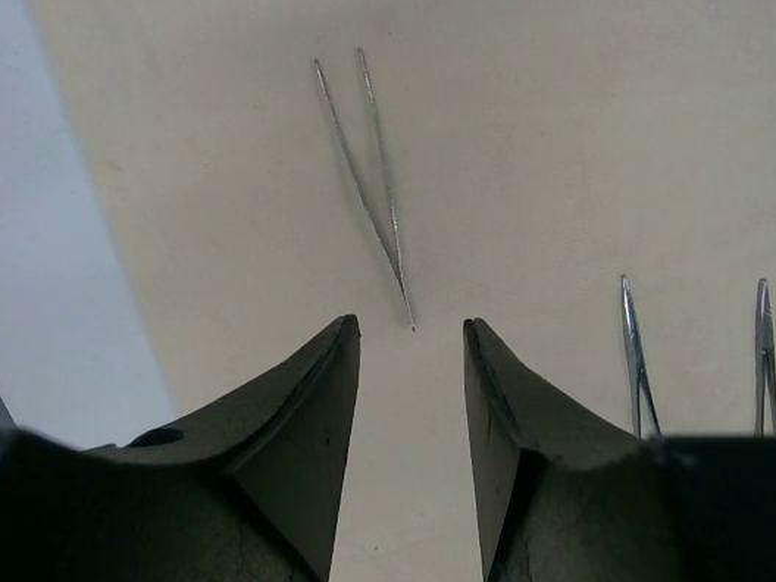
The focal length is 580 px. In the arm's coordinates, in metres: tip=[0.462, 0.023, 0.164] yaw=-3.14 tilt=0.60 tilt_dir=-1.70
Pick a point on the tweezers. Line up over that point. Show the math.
Tweezers: at (394, 254)
Where the gripper would land: (401, 213)
Gap right in the picture ≈ -0.004 m
Gap up in the picture ≈ -0.022 m
Picture right, in the arm's axes = (cos(yaw), sin(yaw)) = (cos(-3.14), sin(-3.14)) = (-1.000, -0.002)
Picture up, in the arm's axes = (-sin(yaw), cos(yaw)) = (0.002, -1.000)
Move = gap right × picture right + gap up × picture up = -0.004 × (-1.000, -0.002) + (-0.022) × (0.002, -1.000) = (0.004, 0.022) m
Goal = tip + move = (0.462, 0.023) + (0.004, 0.022) = (0.466, 0.045) m
Length of the move = √(0.004² + 0.022²) = 0.022 m
Already lined up (within 0.02 m)? 0.022 ≥ 0.02, so no
